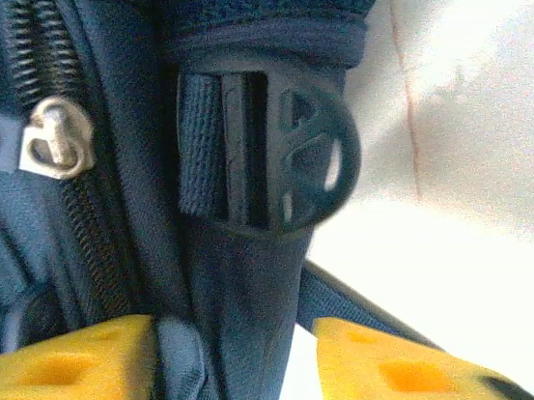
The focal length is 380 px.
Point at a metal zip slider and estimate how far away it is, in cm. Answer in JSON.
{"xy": [57, 139], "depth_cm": 7.4}
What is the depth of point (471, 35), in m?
0.086
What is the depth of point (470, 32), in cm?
8.6
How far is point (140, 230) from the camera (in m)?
0.088
